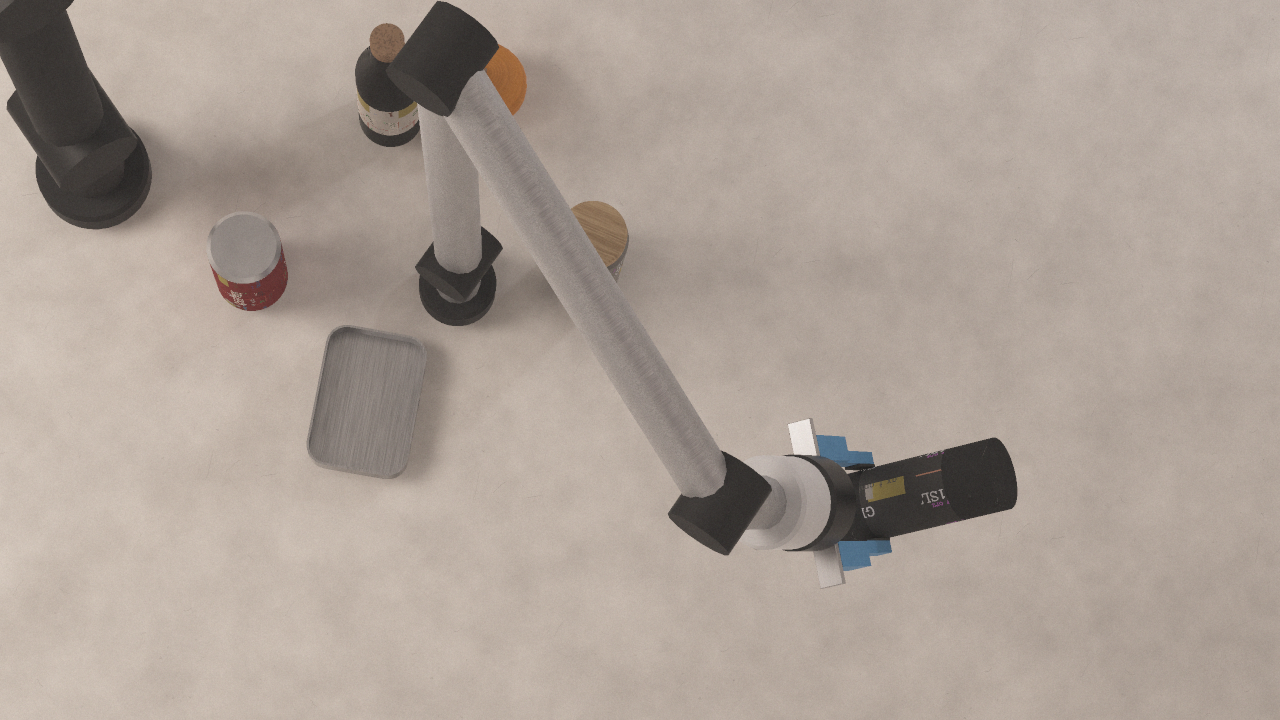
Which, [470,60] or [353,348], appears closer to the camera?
[470,60]

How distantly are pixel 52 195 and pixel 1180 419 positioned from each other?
1072 millimetres

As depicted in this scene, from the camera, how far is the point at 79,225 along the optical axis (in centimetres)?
245.2

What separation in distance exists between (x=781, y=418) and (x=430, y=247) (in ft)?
1.242

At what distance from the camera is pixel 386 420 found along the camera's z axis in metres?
2.448

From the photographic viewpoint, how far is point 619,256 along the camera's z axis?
7.729ft

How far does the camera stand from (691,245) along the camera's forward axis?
250.7 centimetres

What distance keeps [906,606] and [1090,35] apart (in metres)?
0.589

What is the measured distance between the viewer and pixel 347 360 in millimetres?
2456

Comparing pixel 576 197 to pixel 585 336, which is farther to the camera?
pixel 576 197

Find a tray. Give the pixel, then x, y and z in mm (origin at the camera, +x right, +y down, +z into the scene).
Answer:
[366, 402], at (-252, 39, 2450)

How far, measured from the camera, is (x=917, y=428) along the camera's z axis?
2489 millimetres

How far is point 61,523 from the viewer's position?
2410mm

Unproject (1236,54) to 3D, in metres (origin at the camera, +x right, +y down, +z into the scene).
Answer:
(0.581, -0.298, 2.587)

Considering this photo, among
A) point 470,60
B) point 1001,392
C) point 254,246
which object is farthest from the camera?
point 1001,392

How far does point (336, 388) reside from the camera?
8.040 feet

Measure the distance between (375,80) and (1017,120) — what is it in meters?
0.634

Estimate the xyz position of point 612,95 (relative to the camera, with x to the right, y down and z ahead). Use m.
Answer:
(-0.026, -0.252, 2.530)
